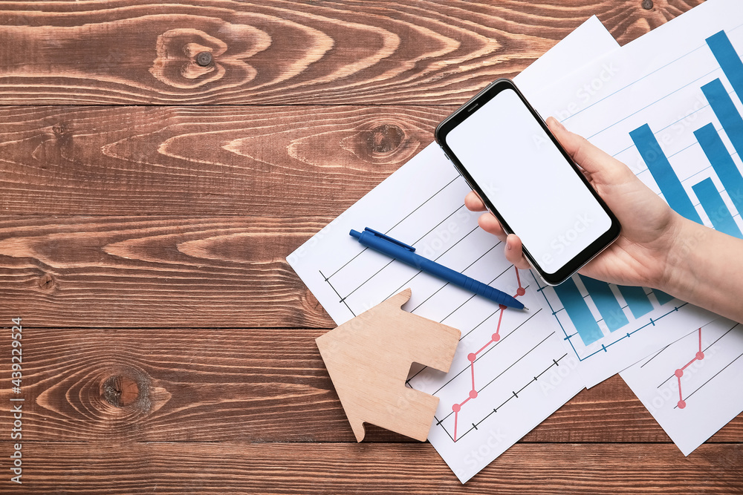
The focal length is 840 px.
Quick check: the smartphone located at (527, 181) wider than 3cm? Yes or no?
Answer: yes
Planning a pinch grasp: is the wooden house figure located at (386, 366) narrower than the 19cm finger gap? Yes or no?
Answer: yes
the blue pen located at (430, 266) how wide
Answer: 0.9cm
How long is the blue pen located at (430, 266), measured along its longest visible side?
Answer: 14.1cm
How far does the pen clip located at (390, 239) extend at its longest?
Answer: 4.1cm
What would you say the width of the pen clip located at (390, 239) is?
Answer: 0.3cm
